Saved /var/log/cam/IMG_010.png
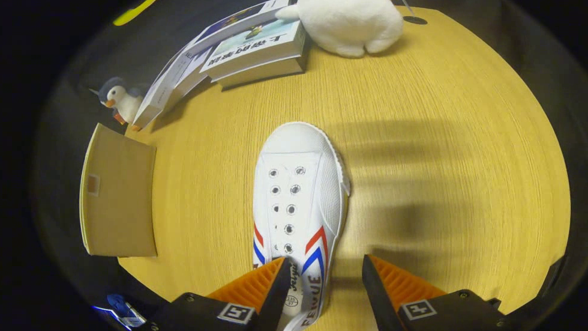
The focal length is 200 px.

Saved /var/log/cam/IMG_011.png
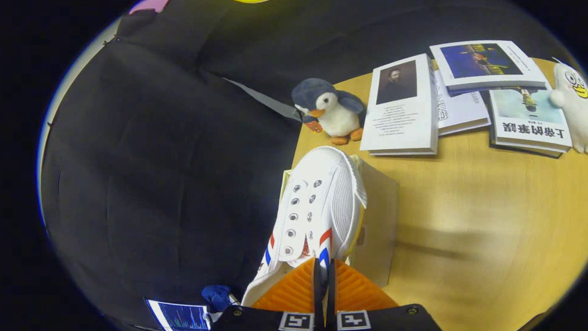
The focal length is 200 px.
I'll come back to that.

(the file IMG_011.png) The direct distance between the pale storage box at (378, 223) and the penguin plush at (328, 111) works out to 300 millimeters.
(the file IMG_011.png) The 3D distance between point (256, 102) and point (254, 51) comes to 405 millimeters.
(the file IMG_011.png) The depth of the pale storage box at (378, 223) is 289 millimeters.
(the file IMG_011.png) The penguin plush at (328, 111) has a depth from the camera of 441 millimeters.
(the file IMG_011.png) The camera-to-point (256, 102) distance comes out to 1066 millimeters.
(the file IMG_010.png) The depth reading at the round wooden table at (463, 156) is 159 millimeters.
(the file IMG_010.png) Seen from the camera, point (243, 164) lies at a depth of 260 millimeters.
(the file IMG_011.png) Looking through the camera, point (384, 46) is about 487 millimeters away.
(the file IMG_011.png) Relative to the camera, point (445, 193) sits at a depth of 293 millimeters.
